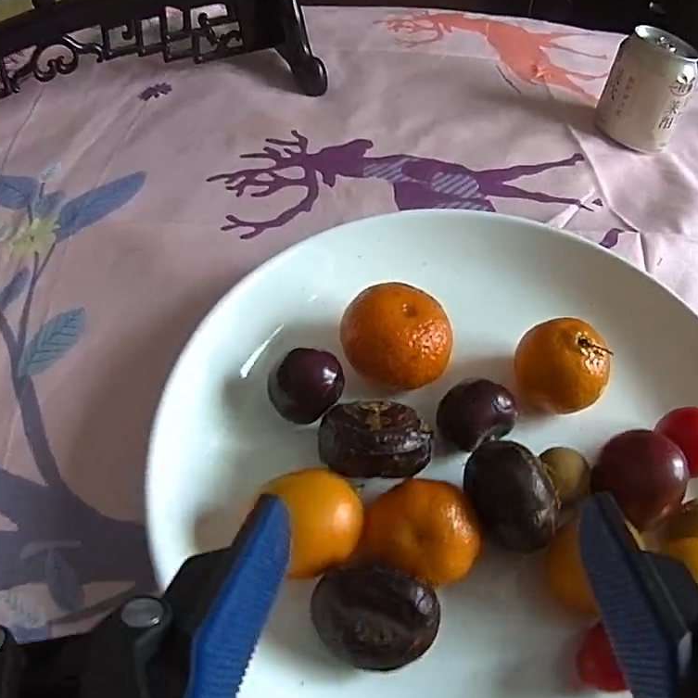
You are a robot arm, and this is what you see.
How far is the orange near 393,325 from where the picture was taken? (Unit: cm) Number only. 21.7
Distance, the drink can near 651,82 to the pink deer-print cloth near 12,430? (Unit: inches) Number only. 17.6
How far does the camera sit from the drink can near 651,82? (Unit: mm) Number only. 362
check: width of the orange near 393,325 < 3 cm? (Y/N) N
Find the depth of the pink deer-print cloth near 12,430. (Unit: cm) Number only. 20.2
